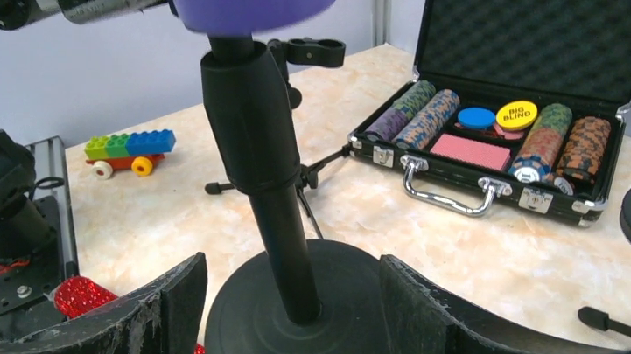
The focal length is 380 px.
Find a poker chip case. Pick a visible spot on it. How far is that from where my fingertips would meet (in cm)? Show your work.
Where the fingertips would meet: at (293, 264), depth ≈ 14.9 cm
Poker chip case: at (558, 52), depth ≈ 51.3 cm
Forward = object depth − fingertip depth = 51.3 − 14.9 = 36.4 cm
Right of the fingertips ≈ 35.4 cm
Down from the fingertips ≈ -24.1 cm
Total distance = √(forward² + right² + down²) = √(36.4² + 35.4² + (-24.1)²) = 56.2 cm
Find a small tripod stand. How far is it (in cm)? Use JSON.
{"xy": [306, 52], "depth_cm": 35.4}
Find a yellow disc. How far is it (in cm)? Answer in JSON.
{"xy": [517, 113], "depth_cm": 51.7}
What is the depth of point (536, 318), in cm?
33.0
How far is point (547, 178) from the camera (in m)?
0.415
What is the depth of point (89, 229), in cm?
48.7
